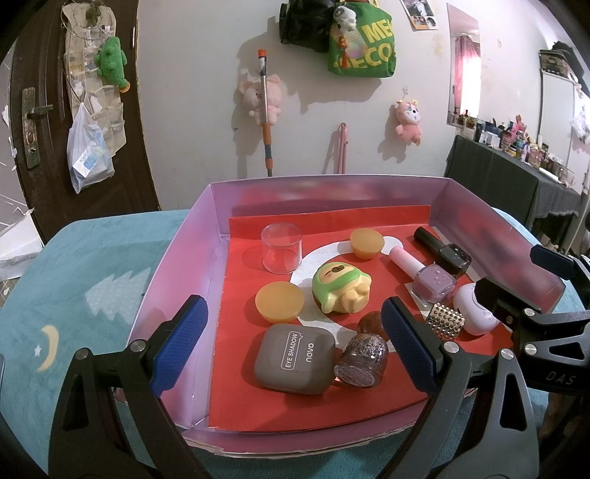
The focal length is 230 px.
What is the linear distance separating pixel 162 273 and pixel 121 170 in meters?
1.046

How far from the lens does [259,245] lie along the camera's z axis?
0.810ft

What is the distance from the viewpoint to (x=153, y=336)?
71 mm

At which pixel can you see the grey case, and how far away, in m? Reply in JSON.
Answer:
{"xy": [295, 363], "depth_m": 0.121}

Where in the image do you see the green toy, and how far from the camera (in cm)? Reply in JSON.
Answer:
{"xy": [341, 287], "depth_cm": 15.8}

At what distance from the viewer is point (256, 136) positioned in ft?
3.456

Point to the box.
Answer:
[498,225]

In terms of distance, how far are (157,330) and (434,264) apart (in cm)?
22.0

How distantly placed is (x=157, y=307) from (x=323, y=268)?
0.125 m

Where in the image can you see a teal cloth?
(92, 280)

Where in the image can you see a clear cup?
(282, 249)

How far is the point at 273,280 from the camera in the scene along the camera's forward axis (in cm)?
20.7

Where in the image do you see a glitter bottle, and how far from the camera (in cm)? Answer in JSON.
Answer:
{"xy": [363, 363], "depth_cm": 11.2}

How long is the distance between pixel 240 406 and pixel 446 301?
0.187m

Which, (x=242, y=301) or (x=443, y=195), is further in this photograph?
(x=443, y=195)

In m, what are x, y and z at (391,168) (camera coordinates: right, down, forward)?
(0.575, -0.387, 1.201)

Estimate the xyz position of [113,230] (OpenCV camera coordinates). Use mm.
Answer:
(-292, -8, 287)

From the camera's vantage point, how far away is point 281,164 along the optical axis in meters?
1.147

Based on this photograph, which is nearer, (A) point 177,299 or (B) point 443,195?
(A) point 177,299

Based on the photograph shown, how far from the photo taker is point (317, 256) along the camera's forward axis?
0.233 metres

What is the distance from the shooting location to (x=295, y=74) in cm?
88.5

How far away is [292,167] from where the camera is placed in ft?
3.813

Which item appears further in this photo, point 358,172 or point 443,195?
point 358,172
